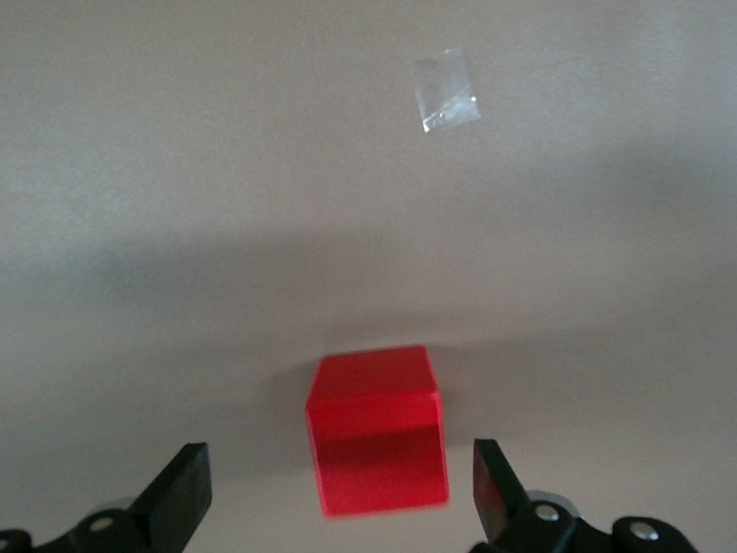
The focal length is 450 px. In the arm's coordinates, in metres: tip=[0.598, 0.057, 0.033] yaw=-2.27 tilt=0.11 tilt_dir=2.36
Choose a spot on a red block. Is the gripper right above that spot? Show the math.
Red block: at (378, 429)
Spot straight below the gripper: (344, 450)
Error right in the image ≈ 0.013 m
Error up in the image ≈ 0.008 m
Image right, in the arm's axes = (cos(yaw), sin(yaw)) = (cos(-2.27), sin(-2.27)) = (-0.644, -0.765)
Image up, in the arm's axes = (-sin(yaw), cos(yaw)) = (0.765, -0.644)
Move = error right · image right + error up · image up = 0.013 · (-0.644, -0.765) + 0.008 · (0.765, -0.644) = (-0.002, -0.015) m
Goal = tip + move = (0.598, 0.057) + (-0.002, -0.015) = (0.596, 0.042) m
Length of the move = √((-0.002)² + (-0.015)²) = 0.015 m
Lined up (within 0.02 m)? 0.015 < 0.02, so yes
